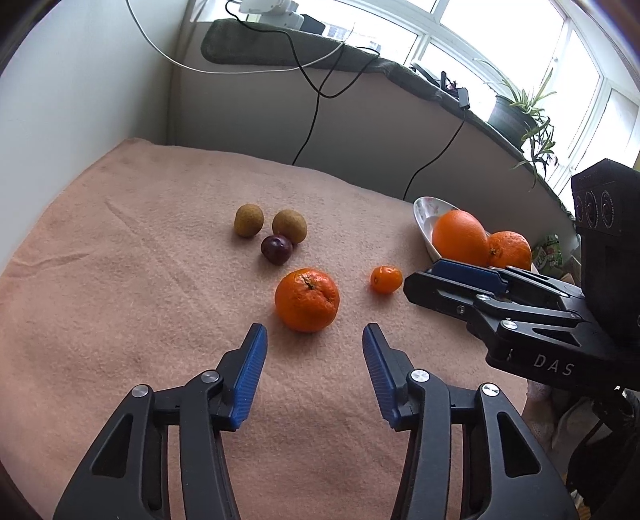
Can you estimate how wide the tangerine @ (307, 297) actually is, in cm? 4.0 cm
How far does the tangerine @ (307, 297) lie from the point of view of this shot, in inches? 5.6 in
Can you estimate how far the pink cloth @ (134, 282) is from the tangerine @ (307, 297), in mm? 118 mm
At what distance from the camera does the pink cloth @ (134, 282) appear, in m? 0.133 m
